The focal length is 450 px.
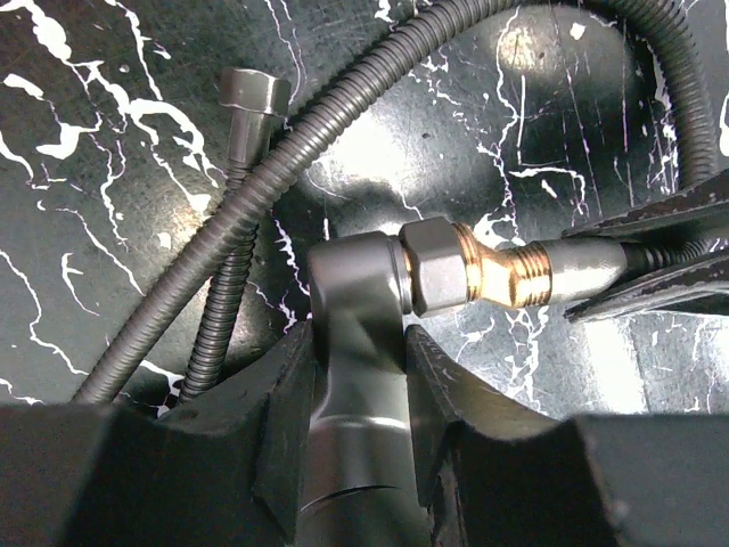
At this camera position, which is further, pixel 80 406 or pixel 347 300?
pixel 347 300

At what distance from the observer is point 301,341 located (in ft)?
0.41

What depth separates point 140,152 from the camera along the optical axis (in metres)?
0.17

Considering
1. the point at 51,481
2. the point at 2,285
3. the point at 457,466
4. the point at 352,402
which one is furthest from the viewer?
the point at 2,285

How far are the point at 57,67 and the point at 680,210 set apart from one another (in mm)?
206

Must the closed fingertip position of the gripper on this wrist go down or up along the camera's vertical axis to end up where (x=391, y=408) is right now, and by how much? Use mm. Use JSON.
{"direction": "down", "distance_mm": 26}

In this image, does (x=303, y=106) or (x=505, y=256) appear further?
(x=303, y=106)

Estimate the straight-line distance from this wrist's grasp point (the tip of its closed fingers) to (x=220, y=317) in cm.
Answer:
6.3

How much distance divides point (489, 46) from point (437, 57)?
22 mm

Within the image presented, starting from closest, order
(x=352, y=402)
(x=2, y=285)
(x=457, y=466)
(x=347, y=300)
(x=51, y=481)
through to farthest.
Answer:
(x=51, y=481)
(x=457, y=466)
(x=347, y=300)
(x=352, y=402)
(x=2, y=285)

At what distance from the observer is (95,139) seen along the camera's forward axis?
6.31 inches

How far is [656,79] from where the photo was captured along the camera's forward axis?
0.640 ft

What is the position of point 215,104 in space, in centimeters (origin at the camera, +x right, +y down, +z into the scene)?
(-5.6, -6.5, 16.4)

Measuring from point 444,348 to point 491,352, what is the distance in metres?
0.03

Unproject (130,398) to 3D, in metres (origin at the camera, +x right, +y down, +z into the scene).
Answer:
(-0.104, 0.053, 0.195)

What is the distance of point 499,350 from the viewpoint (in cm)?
22.6

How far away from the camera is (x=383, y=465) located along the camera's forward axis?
0.475ft

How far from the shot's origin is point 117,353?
0.580ft

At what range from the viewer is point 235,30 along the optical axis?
0.519 feet

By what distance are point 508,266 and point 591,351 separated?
5.39 inches

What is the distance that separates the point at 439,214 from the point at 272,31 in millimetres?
97

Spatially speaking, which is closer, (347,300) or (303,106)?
(347,300)

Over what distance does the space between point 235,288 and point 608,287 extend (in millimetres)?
134

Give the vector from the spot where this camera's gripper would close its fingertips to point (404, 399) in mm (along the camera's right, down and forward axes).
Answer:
(15, 23, 6)

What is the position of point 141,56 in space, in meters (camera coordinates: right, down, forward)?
(-0.079, -0.078, 0.155)

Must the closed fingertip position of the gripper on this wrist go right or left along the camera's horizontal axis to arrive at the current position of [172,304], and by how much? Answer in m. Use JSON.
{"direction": "left", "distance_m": 0.071}

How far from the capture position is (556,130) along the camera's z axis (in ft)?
0.64
